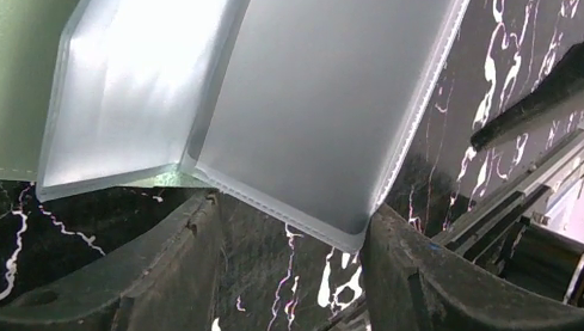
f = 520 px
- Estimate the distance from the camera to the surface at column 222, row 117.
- Looks like 13.4 cm.
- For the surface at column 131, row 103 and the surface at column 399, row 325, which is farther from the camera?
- The surface at column 131, row 103, it's more distant.
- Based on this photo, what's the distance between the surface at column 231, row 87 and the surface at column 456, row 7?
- Around 5.8 cm.
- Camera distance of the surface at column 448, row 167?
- Somewhere near 31.1 cm.
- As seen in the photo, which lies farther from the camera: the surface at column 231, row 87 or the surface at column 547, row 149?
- Probably the surface at column 547, row 149.
